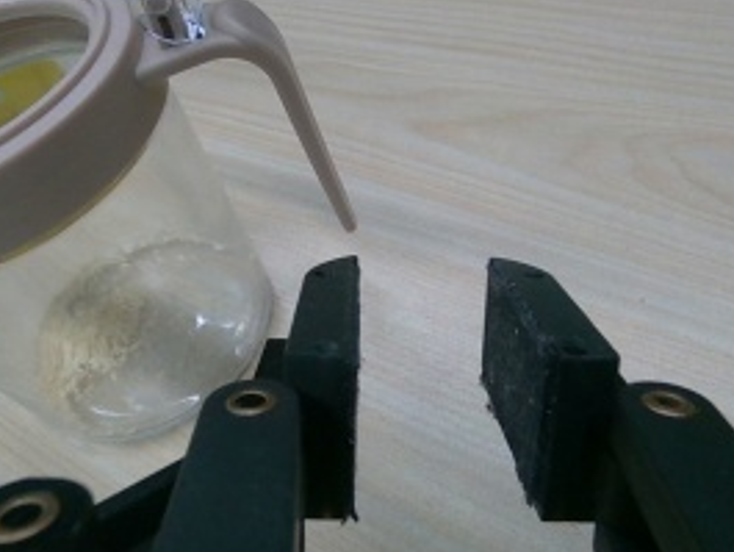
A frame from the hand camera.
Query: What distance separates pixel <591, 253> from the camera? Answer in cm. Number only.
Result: 17.8
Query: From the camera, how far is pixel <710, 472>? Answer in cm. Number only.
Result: 5.9
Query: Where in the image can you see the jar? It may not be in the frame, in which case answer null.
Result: <45, 256>
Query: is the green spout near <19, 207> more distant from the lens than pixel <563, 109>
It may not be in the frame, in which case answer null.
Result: null
